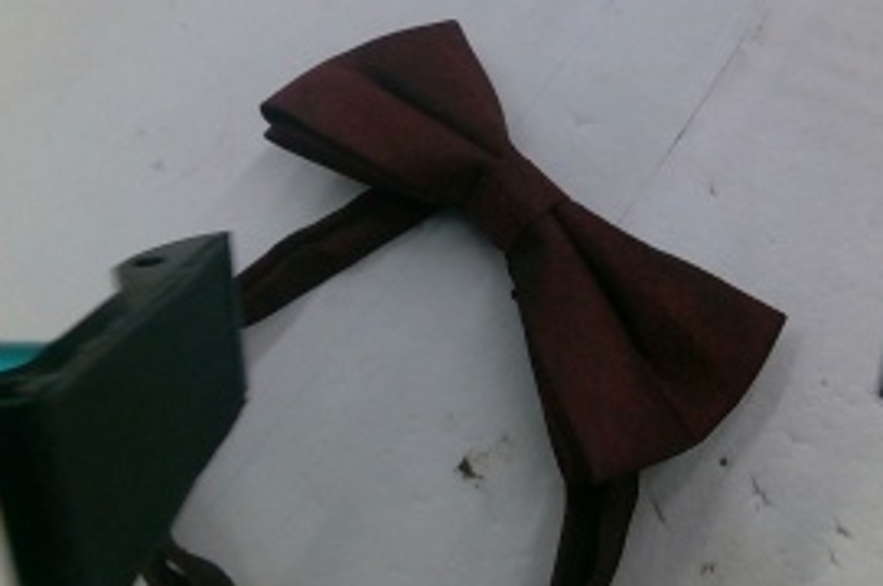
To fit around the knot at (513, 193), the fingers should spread 1.8 cm.
